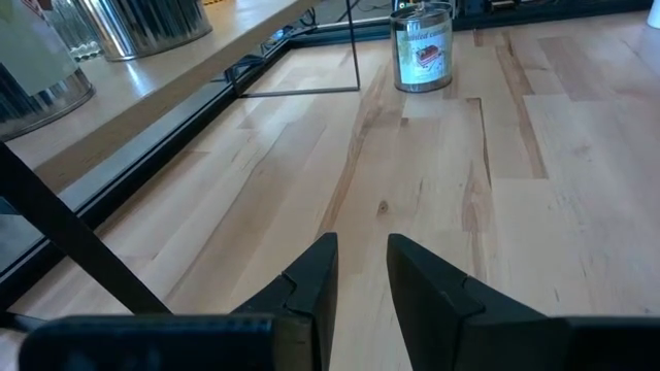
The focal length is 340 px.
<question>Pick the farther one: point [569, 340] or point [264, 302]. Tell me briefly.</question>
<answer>point [264, 302]</answer>
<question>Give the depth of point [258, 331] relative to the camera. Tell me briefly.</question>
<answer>Roughly 0.035m from the viewpoint.</answer>
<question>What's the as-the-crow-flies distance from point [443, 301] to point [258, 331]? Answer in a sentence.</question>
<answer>The distance is about 0.043m.</answer>
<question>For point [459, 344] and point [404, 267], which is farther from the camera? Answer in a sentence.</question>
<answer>I think point [404, 267].</answer>
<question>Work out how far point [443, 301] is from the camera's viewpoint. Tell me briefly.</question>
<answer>Roughly 0.065m.</answer>
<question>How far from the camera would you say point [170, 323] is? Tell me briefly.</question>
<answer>Somewhere near 0.036m.</answer>
